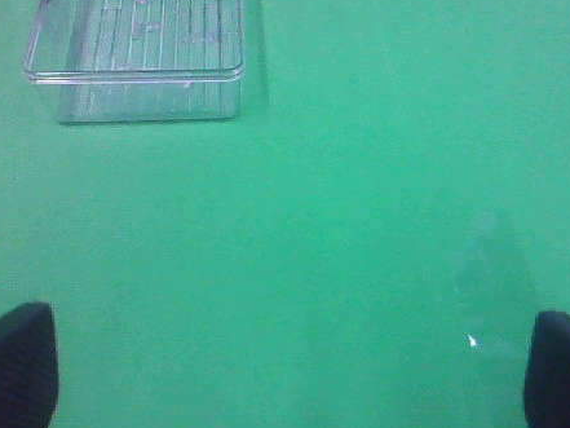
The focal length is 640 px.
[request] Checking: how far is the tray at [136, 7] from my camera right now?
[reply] The depth is 48.9 cm.
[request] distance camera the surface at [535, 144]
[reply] 43.1 cm, roughly.
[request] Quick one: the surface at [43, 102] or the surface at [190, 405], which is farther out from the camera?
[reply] It's the surface at [43, 102].
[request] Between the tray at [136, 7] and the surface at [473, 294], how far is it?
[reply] Somewhere around 32.2 cm.
